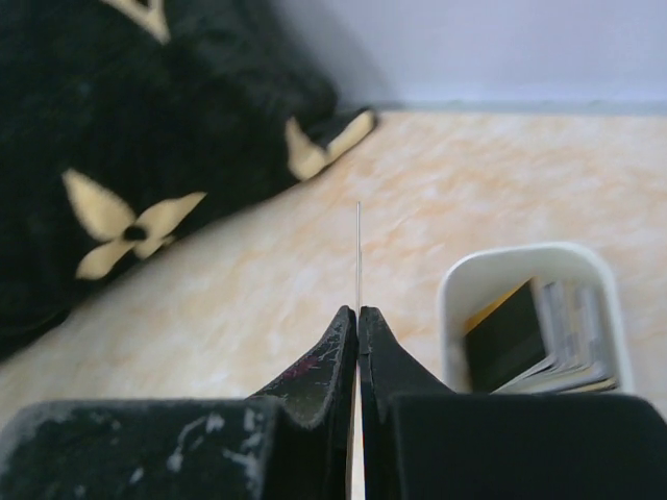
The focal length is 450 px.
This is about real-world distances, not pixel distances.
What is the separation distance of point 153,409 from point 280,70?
0.481 meters

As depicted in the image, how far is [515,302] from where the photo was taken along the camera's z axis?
28.2cm

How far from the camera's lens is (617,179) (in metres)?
0.355

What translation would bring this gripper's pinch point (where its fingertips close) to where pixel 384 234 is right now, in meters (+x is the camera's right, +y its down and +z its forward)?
(0.040, -0.036, 0.287)

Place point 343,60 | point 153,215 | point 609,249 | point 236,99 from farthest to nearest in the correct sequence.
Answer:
point 343,60 → point 153,215 → point 236,99 → point 609,249

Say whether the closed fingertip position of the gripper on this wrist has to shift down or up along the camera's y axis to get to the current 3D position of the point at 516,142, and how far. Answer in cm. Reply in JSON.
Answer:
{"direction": "up", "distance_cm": 12.5}

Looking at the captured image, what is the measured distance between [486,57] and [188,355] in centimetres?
42.2

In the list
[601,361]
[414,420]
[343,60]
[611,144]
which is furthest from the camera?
[343,60]

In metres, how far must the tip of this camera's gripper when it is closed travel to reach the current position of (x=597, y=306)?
0.180

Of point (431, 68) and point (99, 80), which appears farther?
point (431, 68)

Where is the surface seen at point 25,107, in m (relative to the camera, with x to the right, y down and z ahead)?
(-0.253, -0.118, 0.394)

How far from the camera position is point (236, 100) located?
43.6 centimetres

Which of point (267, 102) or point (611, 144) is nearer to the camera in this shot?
point (611, 144)

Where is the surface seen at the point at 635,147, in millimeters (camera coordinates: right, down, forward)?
(258, -88, 361)

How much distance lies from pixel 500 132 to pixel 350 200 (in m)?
0.166

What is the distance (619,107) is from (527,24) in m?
0.116

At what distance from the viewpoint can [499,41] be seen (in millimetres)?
407

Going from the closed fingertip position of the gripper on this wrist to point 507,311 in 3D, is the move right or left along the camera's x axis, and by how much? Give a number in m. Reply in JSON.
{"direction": "right", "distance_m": 0.104}

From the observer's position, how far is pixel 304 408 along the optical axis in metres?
0.071

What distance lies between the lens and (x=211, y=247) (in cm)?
53.7

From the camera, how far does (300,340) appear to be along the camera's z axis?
41.9 centimetres

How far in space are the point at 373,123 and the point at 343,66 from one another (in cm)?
8.3

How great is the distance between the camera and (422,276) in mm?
394

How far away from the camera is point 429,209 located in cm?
42.5

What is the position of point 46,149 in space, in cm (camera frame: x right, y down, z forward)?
(-24.6, -8.7, 40.8)

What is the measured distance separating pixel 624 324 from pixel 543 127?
0.204m

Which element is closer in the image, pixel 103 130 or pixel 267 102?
pixel 103 130
